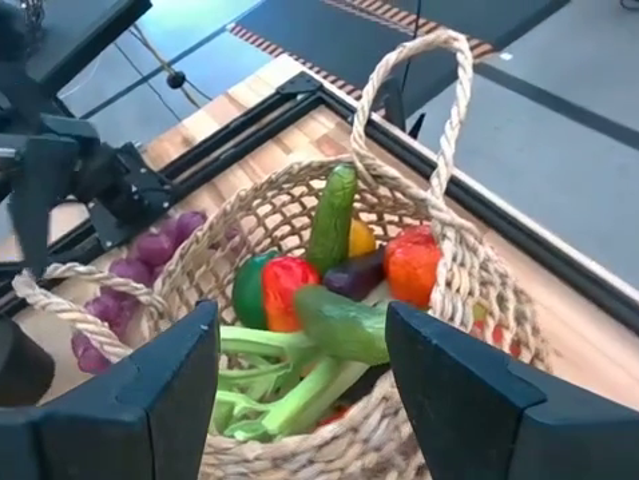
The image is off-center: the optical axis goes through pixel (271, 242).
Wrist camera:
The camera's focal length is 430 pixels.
Question: Provide the 3D position vector of the cucumber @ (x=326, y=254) in the camera's frame, axes x right, y down, z forward, in centimeters.
Answer: [5.7, 1.2, 41.1]

